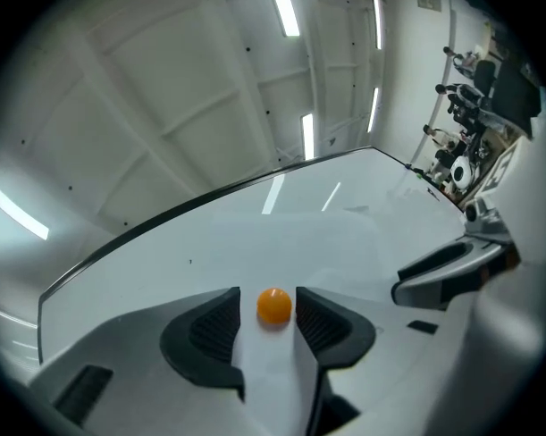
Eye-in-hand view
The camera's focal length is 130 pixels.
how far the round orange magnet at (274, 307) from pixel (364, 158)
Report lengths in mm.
498mm.
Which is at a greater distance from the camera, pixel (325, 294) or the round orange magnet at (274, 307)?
Pixel (325, 294).
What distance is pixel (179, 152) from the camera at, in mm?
1784mm.
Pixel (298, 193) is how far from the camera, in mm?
220mm.
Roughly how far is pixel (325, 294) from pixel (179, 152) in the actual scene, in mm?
2542mm.
